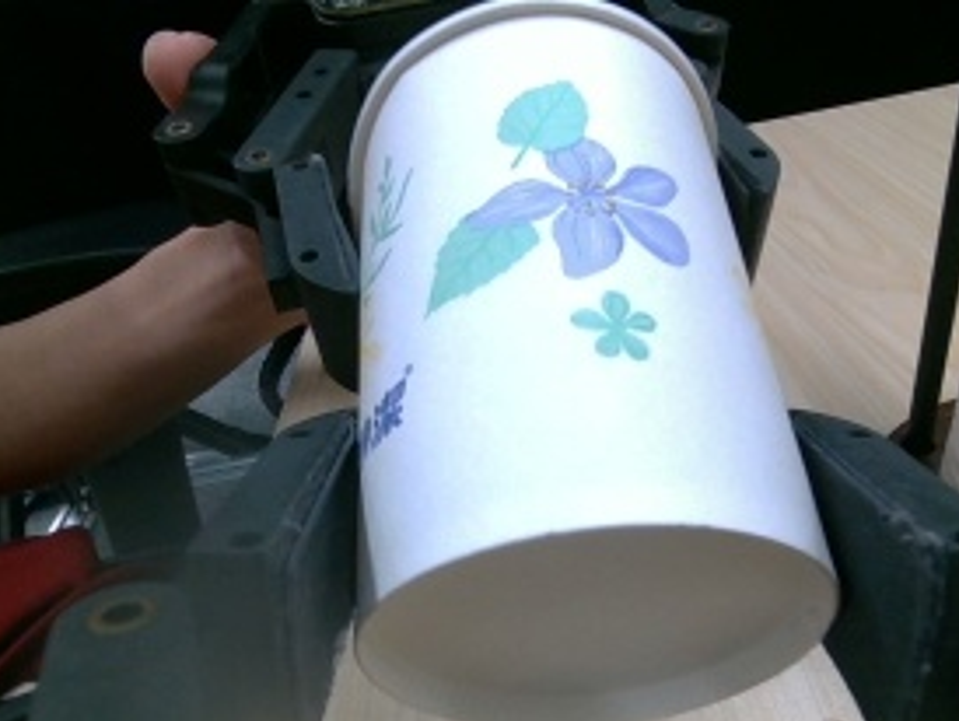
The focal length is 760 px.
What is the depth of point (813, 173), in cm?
40.5
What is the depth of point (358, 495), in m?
0.081
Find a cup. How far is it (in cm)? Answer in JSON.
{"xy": [596, 568], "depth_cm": 6.3}
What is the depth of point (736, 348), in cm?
7.4
